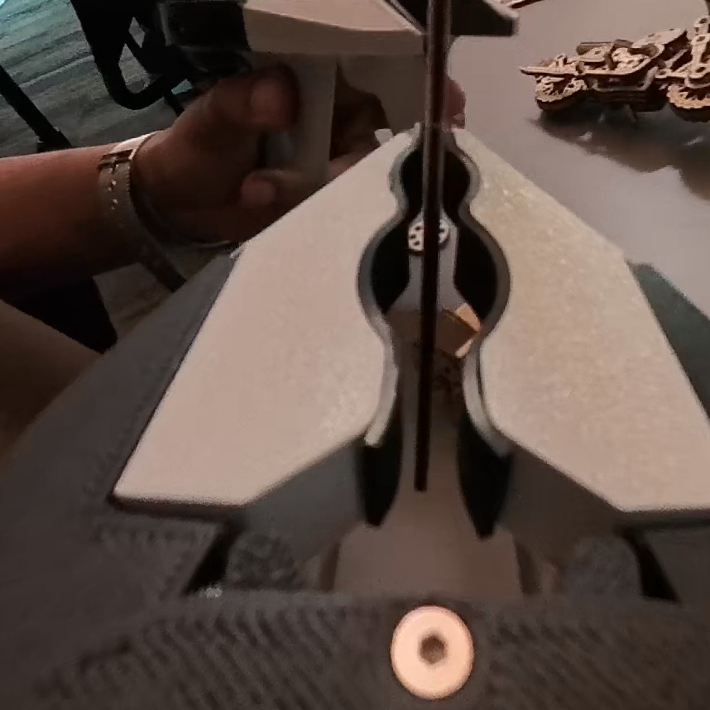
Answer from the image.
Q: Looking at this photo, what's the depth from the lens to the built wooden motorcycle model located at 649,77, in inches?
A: The depth of the built wooden motorcycle model located at 649,77 is 11.1 in.
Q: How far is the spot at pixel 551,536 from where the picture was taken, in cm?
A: The spot at pixel 551,536 has a depth from the camera of 7.6 cm.
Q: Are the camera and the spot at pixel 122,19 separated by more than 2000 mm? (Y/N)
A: N
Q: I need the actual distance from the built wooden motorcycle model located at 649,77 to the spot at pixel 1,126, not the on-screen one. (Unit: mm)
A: Taking depth into account, the built wooden motorcycle model located at 649,77 and the spot at pixel 1,126 are 3185 mm apart.
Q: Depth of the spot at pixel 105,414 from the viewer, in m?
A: The spot at pixel 105,414 lies at roughly 0.080 m from the camera.
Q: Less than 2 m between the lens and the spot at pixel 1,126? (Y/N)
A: N
